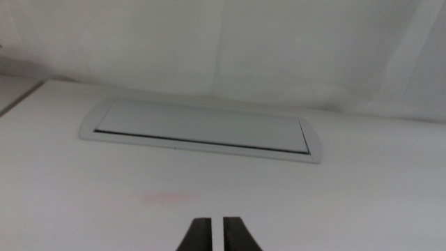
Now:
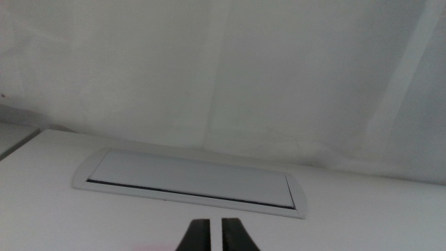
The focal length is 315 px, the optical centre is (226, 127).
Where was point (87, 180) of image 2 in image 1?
[94, 130]
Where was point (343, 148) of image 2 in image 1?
[360, 89]
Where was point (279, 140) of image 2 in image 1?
[292, 84]
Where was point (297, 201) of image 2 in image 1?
[312, 146]
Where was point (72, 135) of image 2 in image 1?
[75, 85]
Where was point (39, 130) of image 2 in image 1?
[42, 81]
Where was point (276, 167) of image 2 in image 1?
[289, 112]
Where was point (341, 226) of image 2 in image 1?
[357, 170]
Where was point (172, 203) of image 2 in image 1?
[182, 152]
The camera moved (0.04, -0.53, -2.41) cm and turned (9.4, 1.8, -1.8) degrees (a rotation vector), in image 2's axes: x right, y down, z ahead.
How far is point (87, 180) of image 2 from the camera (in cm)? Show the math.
Same point in image 1: (94, 130)
Lens distortion: small
With the camera's turn undone = (94, 130) rotated by (-9.4, -1.8, 1.8) degrees = (79, 178)
Disparity in x = 79 - 87 = -8 px, too small to triangulate
Estimated depth ≈ 43.6 cm
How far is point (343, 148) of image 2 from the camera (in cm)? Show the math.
Same point in image 1: (360, 89)
Lens distortion: small
With the camera's turn undone = (360, 89) rotated by (-9.4, -1.8, 1.8) degrees = (348, 145)
Disparity in x = 348 - 343 = 5 px, too small to triangulate
Estimated depth ≈ 56.8 cm
